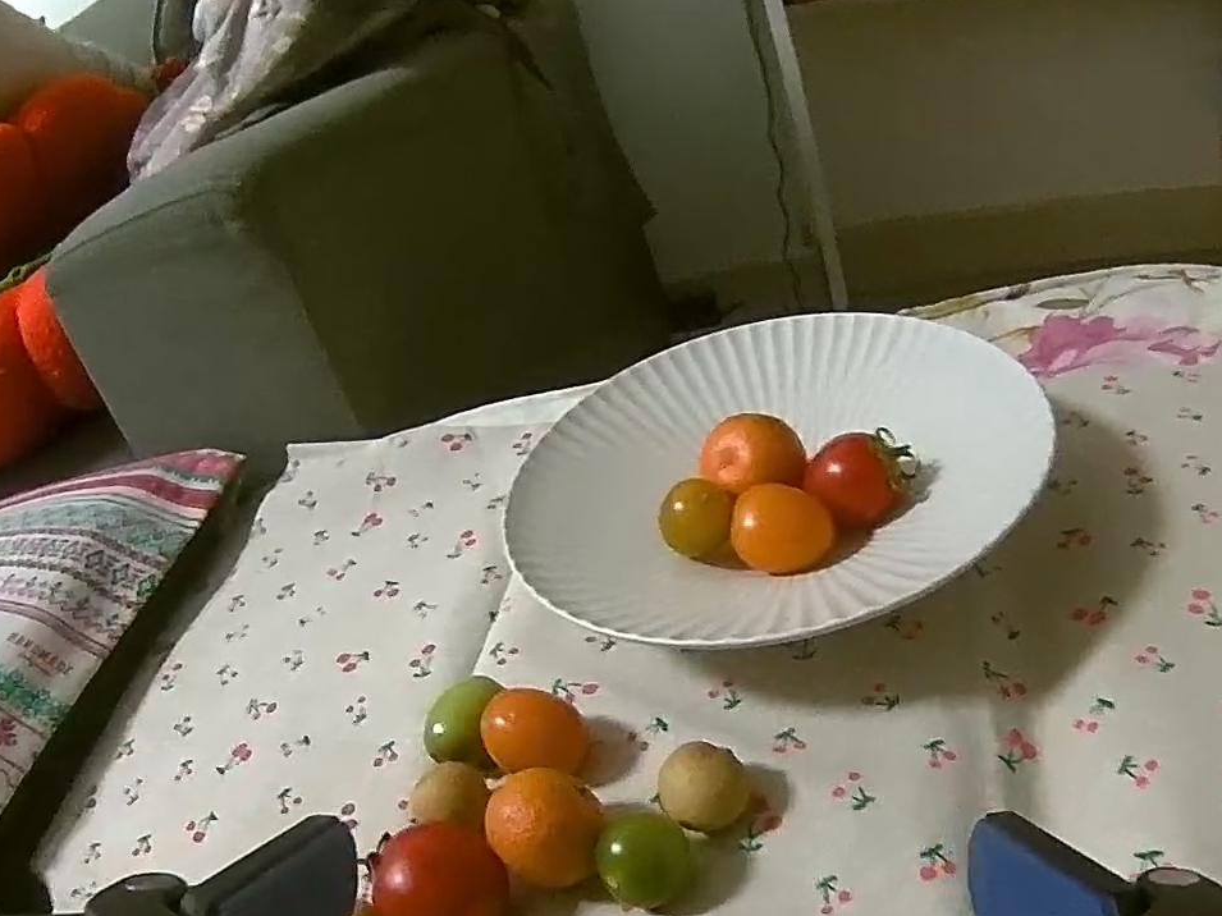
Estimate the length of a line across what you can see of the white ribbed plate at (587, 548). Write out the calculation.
True size ~ 20.8 cm
Opposite edges: (505, 542), (1052, 418)
Size in pixels = sqrt((1052 - 505)**2 + (542 - 418)**2) = 561 px
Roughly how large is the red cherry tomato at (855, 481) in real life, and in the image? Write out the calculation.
True size ~ 3.6 cm
Opposite edges: (828, 509), (895, 442)
Size in pixels = sqrt((895 - 828)**2 + (509 - 442)**2) = 95 px
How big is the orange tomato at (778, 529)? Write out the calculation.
True size ~ 3.7 cm
Opposite edges: (732, 529), (834, 529)
Size in pixels = 834 - 732 = 102 px
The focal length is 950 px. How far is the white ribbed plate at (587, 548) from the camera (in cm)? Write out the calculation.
Depth = focal length * true size / size in pixels = 950 * 20.8 / 561 = 35.2 cm
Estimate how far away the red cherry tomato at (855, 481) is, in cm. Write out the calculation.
Depth = focal length * true size / size in pixels = 950 * 3.6 / 95 = 36.0 cm
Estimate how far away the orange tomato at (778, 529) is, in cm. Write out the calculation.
Depth = focal length * true size / size in pixels = 950 * 3.7 / 102 = 34.5 cm
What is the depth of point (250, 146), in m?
0.460
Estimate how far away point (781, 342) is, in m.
0.426
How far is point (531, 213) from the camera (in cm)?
78.3
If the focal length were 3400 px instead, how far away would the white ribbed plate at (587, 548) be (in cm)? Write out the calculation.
Depth = focal length * true size / size in pixels = 3400 * 20.8 / 561 = 126.1 cm
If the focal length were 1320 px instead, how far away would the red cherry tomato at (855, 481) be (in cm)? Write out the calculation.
Depth = focal length * true size / size in pixels = 1320 * 3.6 / 95 = 50.0 cm
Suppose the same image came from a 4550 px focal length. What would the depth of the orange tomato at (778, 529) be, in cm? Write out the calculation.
Depth = focal length * true size / size in pixels = 4550 * 3.7 / 102 = 165.0 cm
